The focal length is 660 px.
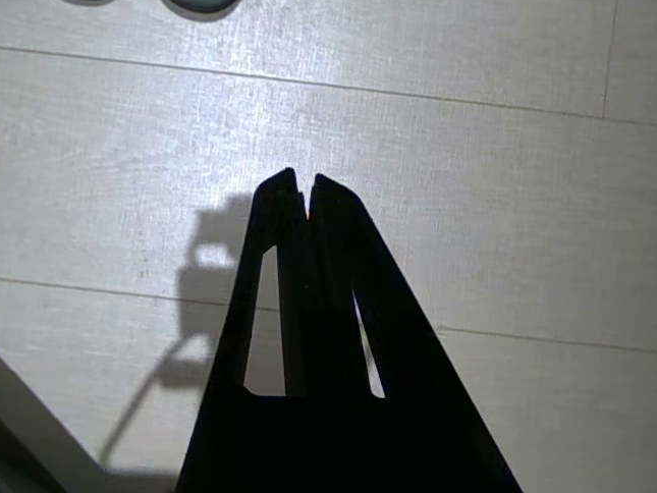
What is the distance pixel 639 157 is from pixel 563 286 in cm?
13.0

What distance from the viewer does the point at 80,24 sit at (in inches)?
20.80

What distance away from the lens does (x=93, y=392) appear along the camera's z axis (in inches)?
21.44

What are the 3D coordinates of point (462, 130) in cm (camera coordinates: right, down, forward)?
(11.2, -9.9, 57.4)

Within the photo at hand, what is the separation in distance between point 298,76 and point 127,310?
24.6 centimetres

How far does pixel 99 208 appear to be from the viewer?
538mm

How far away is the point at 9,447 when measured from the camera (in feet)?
1.76

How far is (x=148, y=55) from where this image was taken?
53.7cm

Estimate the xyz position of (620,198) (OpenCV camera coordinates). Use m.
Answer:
(0.249, -0.043, 0.594)

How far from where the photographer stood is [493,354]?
23.10 inches

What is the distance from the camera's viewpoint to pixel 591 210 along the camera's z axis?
59.2 cm

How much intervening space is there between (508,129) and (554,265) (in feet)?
0.40

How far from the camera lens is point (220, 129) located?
548mm

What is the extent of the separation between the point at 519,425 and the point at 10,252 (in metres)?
0.46

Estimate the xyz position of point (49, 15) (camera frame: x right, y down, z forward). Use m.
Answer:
(-0.237, -0.196, 0.524)

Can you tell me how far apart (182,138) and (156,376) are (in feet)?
0.67

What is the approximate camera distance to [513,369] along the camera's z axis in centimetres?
59.0

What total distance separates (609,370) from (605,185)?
15.9 cm
